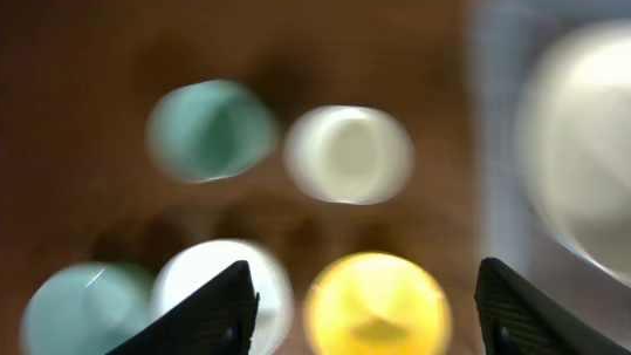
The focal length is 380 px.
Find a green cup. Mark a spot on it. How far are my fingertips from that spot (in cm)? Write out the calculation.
Where the fingertips would meet: pixel (366, 279), depth: about 9.5 cm
Green cup: pixel (211, 124), depth: about 35.0 cm
Forward = object depth - fingertip depth = 35.0 - 9.5 = 25.5 cm
Right of the fingertips: about -14.6 cm
Down from the fingertips: about -5.2 cm
Distance = sqrt(forward^2 + right^2 + down^2) = sqrt(25.5^2 + (-14.6)^2 + (-5.2)^2) = 29.8 cm
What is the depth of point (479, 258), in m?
0.377
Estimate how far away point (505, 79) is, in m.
0.373
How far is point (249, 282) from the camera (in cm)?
9.3
